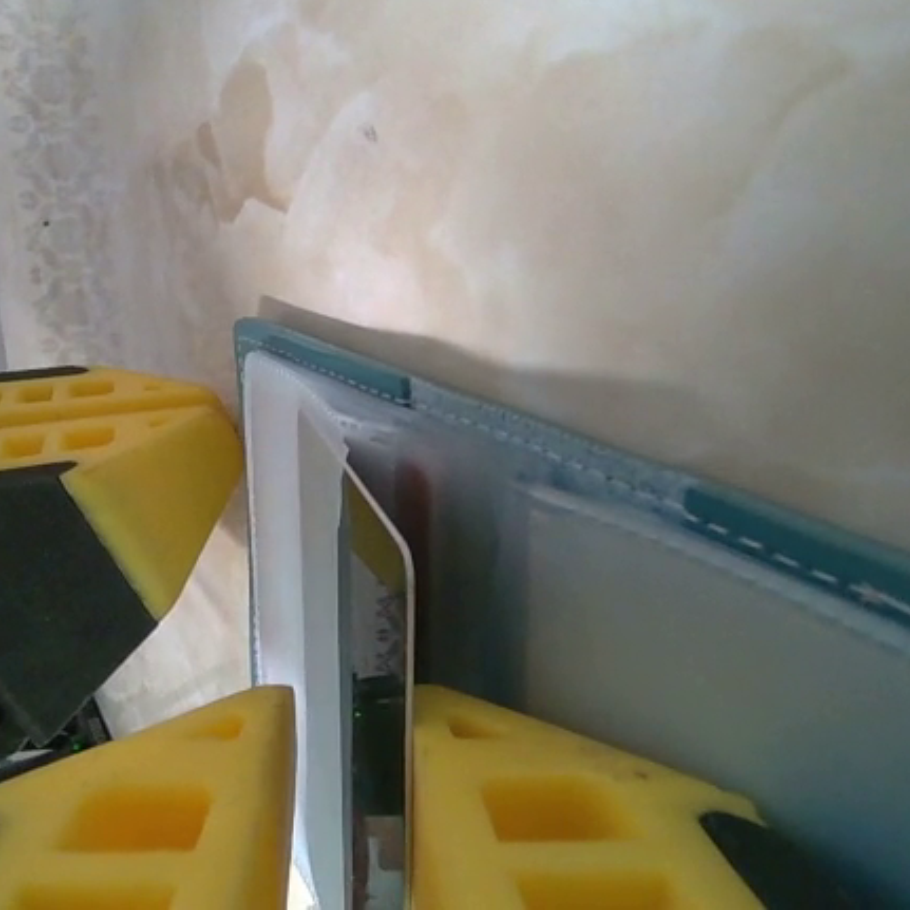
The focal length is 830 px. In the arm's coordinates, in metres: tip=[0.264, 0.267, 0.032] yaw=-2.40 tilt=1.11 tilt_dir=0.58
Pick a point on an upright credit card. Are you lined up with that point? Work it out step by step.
Upright credit card: pixel (370, 592)
Spot straight below the gripper: (487, 679)
Error right in the image ≈ -0.010 m
Error up in the image ≈ 0.009 m
Image right, in the arm's axes = (cos(yaw), sin(yaw)) = (cos(-2.40), sin(-2.40)) = (-0.737, -0.675)
Image up, in the arm's axes = (-sin(yaw), cos(yaw)) = (0.675, -0.737)
Move = error right × image right + error up × image up = -0.010 × (-0.737, -0.675) + 0.009 × (0.675, -0.737) = (0.013, 0.000) m
Goal = tip + move = (0.264, 0.267) + (0.013, 0.000) = (0.277, 0.267) m
Distance to move = √(0.013² + 0.000²) = 0.013 m
Lined up (within 0.02 m)? 0.013 < 0.02, so yes
